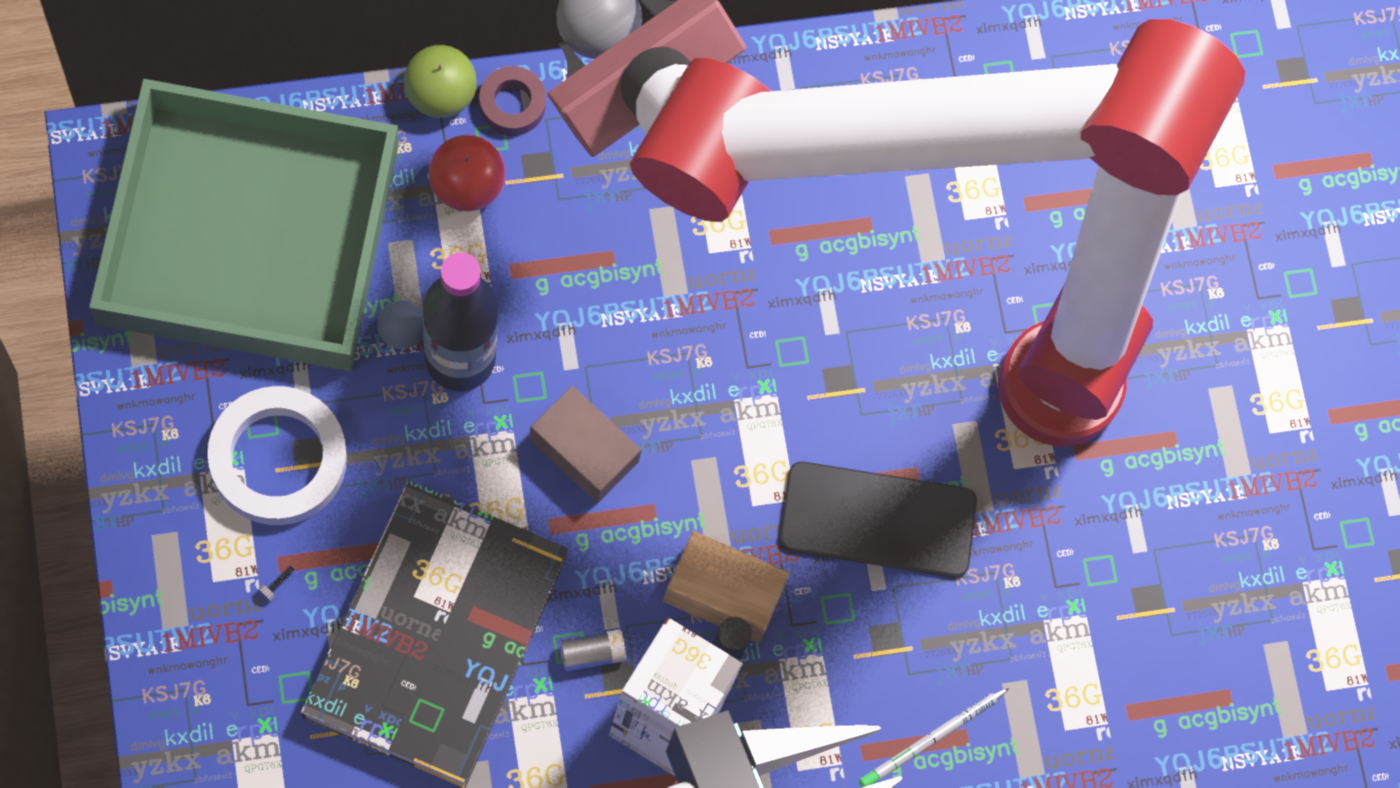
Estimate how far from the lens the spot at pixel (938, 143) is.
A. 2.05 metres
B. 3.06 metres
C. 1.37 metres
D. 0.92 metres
A
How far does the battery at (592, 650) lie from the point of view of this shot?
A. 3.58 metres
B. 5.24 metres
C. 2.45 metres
C
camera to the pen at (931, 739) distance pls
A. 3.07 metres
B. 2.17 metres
B
